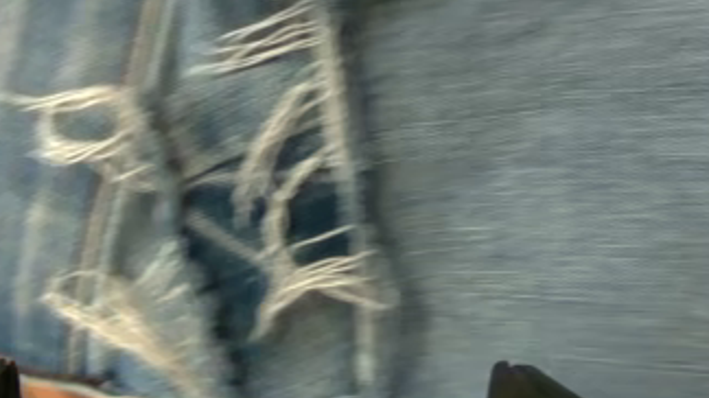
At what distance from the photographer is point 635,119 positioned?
0.157 meters

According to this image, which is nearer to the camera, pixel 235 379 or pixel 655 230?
pixel 655 230

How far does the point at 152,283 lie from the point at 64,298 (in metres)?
0.027

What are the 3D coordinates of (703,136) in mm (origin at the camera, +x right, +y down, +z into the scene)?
(71, -13, 156)

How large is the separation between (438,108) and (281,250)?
5.0cm

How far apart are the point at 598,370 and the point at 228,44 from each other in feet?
0.364

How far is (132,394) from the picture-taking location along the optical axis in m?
0.187

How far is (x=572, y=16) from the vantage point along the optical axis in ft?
0.508

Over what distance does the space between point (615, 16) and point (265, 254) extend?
0.094 metres

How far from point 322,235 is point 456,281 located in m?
0.032

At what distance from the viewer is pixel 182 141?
6.76 inches

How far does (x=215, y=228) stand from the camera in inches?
6.88

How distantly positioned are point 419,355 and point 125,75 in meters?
0.098

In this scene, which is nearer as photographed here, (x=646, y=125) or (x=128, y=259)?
(x=646, y=125)

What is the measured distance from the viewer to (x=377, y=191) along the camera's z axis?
0.167 metres

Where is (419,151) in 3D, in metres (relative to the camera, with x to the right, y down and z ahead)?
(0.014, -0.011, 0.165)

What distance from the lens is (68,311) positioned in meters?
0.185

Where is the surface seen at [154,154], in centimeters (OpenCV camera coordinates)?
(-5.0, -1.1, 17.3)

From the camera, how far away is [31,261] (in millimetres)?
185

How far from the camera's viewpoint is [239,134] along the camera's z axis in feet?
0.555
